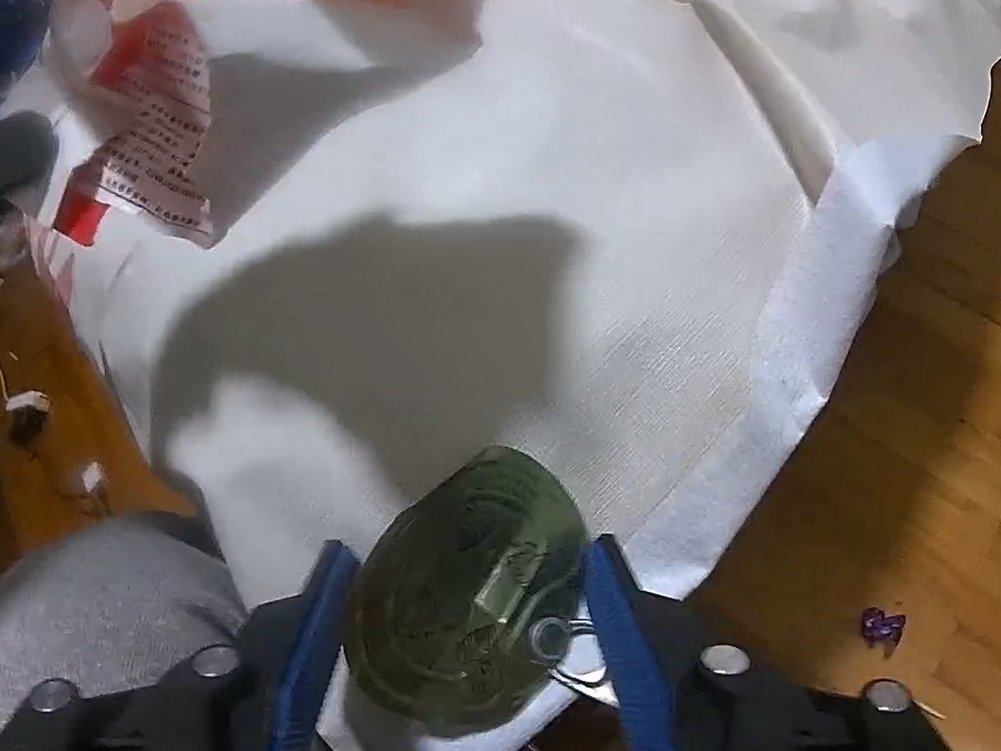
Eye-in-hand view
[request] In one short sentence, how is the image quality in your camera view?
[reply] The image is somewhat soft and blurry, with strong shadows across the white material.
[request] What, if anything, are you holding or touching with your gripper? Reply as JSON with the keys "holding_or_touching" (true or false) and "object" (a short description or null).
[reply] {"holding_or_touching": true, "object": "shiny dark green rounded object"}
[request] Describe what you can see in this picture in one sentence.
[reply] A gripper with blue-lined fingers has a shiny dark green rounded object between them, above a crumpled white sheet on a wooden floor, with a red and white printed wrapper at the upper left and a patch of grey fabric at the lower left.
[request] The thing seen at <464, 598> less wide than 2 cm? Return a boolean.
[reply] False
